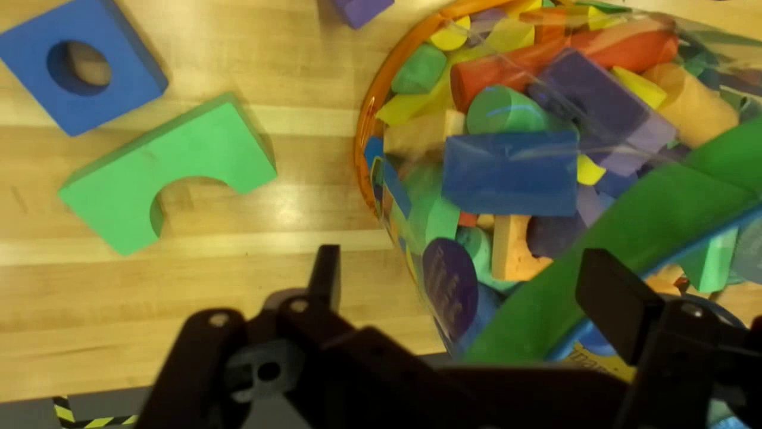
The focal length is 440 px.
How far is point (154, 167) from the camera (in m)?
0.345
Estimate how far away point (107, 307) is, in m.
0.433
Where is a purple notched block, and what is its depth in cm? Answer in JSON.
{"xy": [628, 131], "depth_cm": 23.6}
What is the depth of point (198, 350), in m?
0.094
